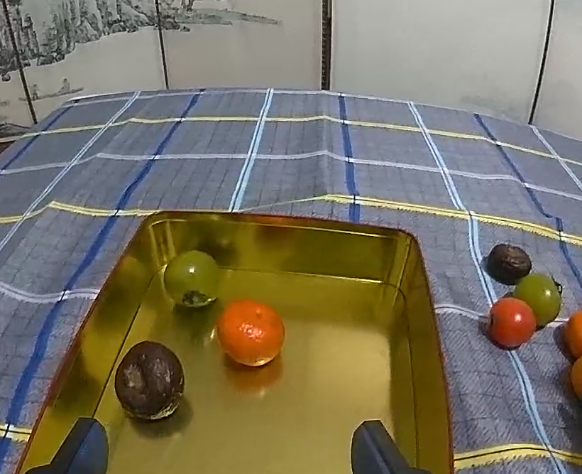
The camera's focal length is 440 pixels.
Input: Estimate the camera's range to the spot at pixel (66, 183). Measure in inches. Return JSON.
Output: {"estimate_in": 16.2}
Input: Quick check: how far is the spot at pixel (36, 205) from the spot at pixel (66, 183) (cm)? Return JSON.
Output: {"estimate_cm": 4.1}
